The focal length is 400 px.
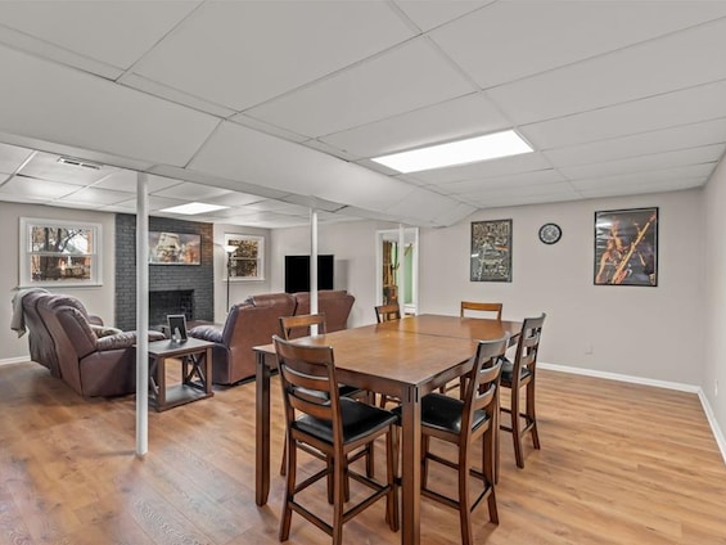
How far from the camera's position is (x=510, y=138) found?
2736 mm

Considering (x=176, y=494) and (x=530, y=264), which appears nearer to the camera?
(x=176, y=494)

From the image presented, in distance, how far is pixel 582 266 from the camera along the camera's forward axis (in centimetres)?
490

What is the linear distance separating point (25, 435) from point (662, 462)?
4580 mm

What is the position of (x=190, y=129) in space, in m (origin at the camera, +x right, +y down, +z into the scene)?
(-1.04, -0.86, 2.35)

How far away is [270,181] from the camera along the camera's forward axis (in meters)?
3.21

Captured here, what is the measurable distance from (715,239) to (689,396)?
5.80 ft

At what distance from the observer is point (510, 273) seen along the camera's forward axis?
17.8 ft

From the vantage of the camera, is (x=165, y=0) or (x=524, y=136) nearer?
(x=165, y=0)

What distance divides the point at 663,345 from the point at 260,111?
15.6 feet

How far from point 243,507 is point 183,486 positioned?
1.49ft

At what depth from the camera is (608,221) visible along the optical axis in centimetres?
473

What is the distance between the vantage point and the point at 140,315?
275cm

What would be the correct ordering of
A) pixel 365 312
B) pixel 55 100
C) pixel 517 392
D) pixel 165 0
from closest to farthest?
pixel 165 0 < pixel 55 100 < pixel 517 392 < pixel 365 312

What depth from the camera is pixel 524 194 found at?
15.1 feet

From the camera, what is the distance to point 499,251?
18.0 feet

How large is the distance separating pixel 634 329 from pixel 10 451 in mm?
5858

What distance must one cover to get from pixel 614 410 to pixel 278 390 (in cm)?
321

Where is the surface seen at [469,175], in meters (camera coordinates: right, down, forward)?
(0.99, -0.91, 3.74)

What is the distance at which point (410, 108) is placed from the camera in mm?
2217

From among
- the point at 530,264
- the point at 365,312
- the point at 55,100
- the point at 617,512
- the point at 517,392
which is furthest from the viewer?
the point at 365,312

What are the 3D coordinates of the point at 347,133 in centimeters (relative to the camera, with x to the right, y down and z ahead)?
(-11, -93, 263)

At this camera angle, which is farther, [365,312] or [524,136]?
[365,312]
